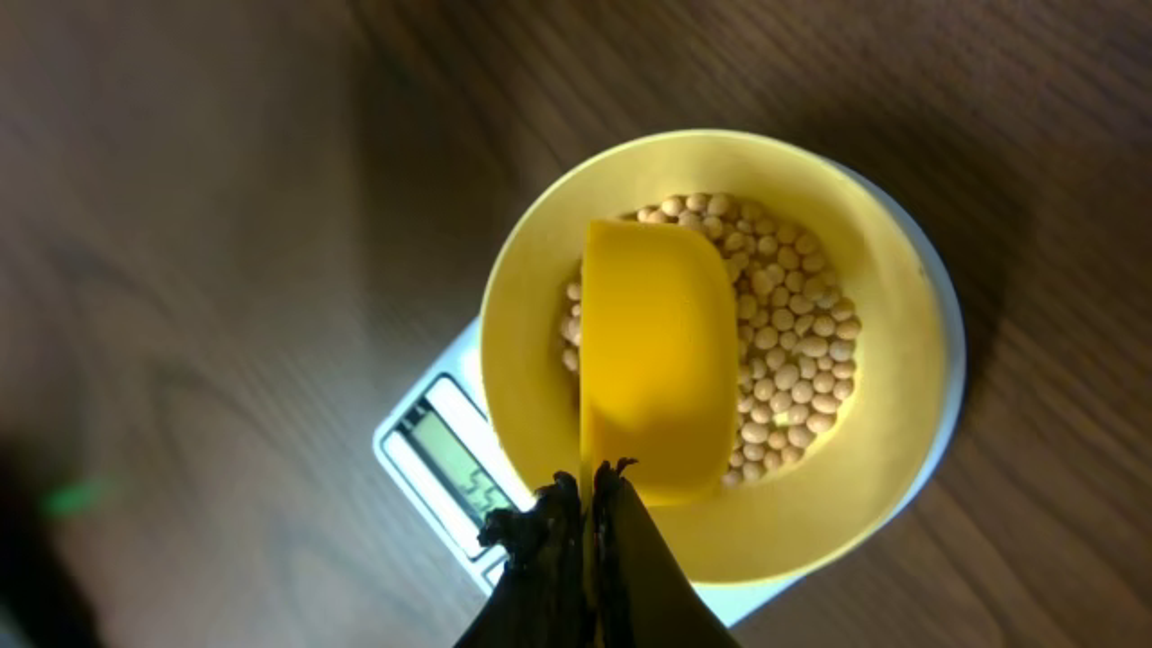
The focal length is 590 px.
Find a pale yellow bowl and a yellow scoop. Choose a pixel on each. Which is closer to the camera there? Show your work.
Pale yellow bowl: at (774, 528), depth: about 16.3 cm
Yellow scoop: at (657, 324), depth: about 12.1 cm
Comparison: 12.1 < 16.3
Closer: yellow scoop
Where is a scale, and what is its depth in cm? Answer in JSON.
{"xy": [441, 458], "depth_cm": 25.2}
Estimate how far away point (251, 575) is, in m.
0.314
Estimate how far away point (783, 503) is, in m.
0.171
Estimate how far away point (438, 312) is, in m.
0.264
